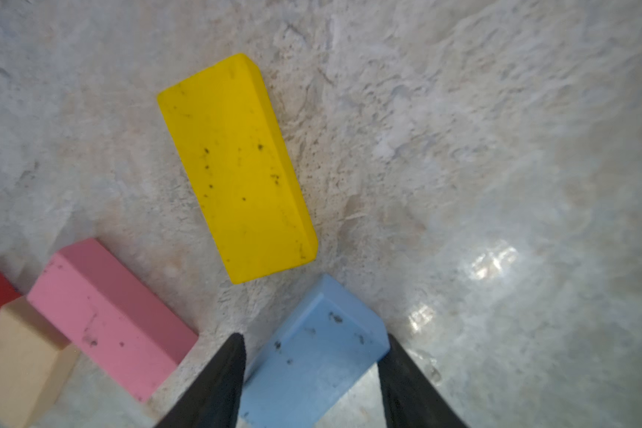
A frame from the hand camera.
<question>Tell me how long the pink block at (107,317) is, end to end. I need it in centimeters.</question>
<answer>Around 6.0 cm</answer>
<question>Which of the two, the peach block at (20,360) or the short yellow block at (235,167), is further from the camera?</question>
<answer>The peach block</answer>
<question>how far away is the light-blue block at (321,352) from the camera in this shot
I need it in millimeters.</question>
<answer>Around 82 mm</answer>
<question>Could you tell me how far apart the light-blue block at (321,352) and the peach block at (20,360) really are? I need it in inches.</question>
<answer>Around 5.1 in</answer>
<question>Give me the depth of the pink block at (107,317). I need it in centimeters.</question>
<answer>Around 9.4 cm</answer>
